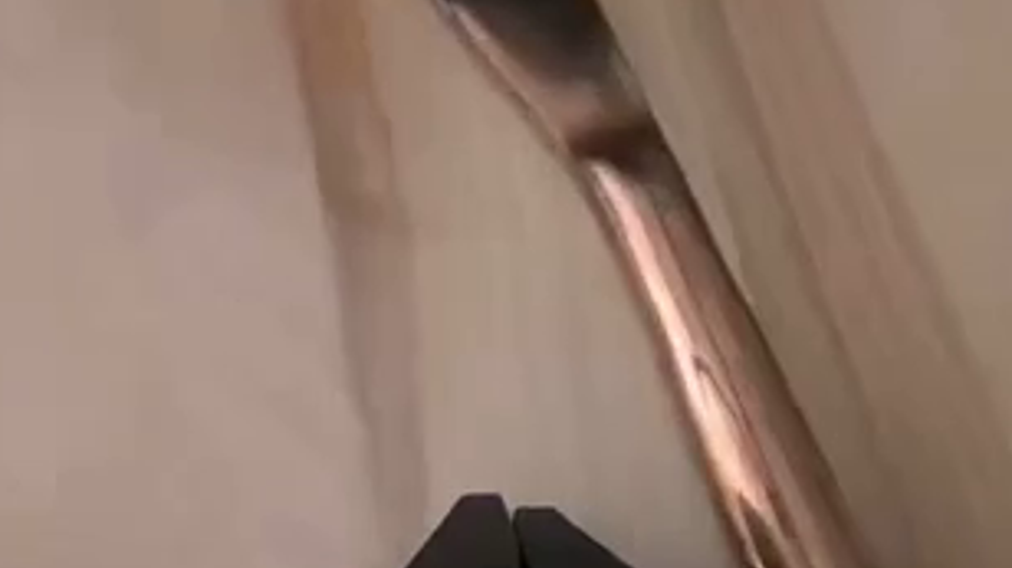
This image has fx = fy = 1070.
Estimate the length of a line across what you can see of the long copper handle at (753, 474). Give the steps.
True size ~ 1.3 cm
Opposite edges: (718, 491), (815, 444)
Size in pixels = sqrt((815 - 718)**2 + (491 - 444)**2) = 108 px
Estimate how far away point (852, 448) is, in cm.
12.0
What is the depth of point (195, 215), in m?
0.133
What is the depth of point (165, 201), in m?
0.133
